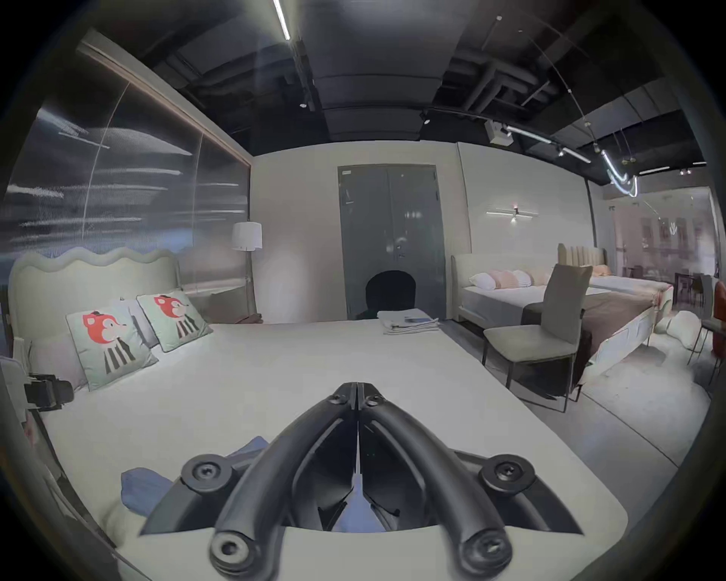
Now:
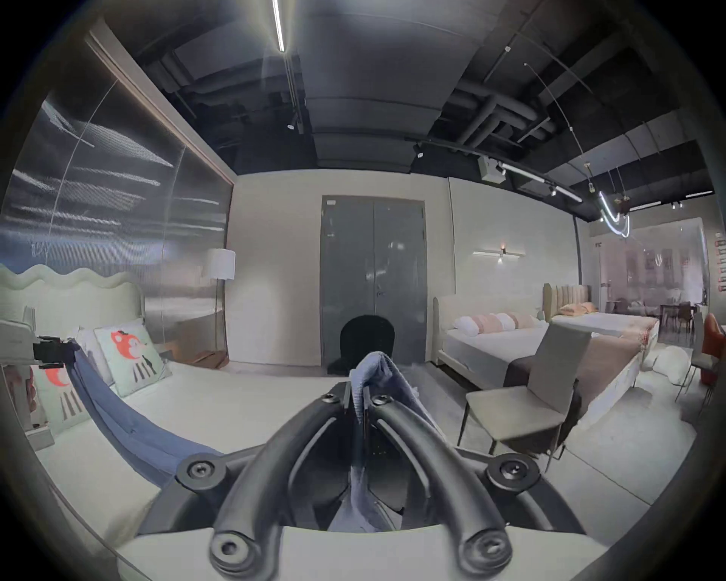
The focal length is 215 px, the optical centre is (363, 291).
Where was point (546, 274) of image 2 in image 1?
[560, 235]
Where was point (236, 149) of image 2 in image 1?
[249, 133]
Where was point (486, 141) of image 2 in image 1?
[491, 105]
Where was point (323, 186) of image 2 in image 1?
[338, 158]
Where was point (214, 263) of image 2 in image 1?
[241, 235]
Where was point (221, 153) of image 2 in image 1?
[233, 138]
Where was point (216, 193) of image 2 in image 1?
[235, 175]
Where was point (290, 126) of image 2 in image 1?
[303, 105]
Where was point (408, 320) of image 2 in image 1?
[428, 279]
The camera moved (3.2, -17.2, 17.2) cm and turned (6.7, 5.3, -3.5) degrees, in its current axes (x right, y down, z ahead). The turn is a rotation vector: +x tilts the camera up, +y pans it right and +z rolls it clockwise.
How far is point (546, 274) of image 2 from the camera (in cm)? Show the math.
In image 1: (560, 235)
Lens distortion: too large to triangulate
Estimated depth ≈ 307.8 cm
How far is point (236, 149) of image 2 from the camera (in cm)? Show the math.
In image 1: (249, 133)
Lens distortion: too large to triangulate
Estimated depth ≈ 267.1 cm
